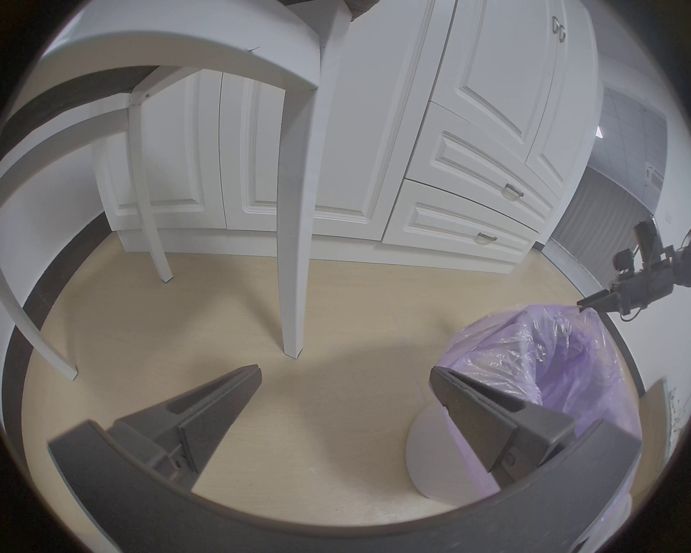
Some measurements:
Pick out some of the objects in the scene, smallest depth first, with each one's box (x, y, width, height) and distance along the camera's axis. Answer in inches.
- white cabinet: [407, 103, 151, 128]; 14.1 in
- white cabinet: [383, 180, 155, 83]; 18.5 in

